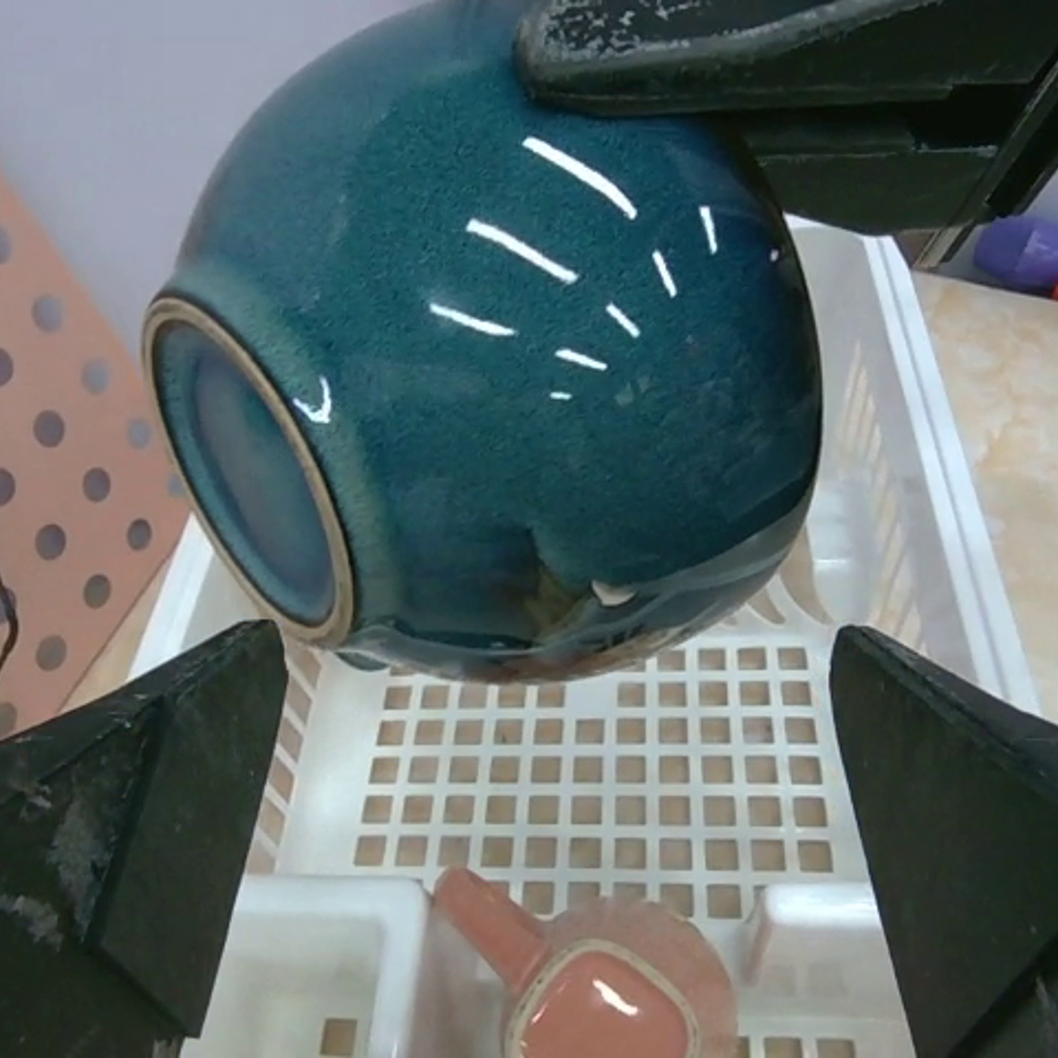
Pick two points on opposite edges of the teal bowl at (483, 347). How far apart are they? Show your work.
Physical size ≈ 11.1 cm
Opposite edges: (194, 499), (776, 208)
Apparent size = √((776 - 194)² + (499 - 208)²) = 651 px
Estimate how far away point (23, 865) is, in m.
0.077
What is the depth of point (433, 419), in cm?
12.7
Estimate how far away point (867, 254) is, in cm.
45.3
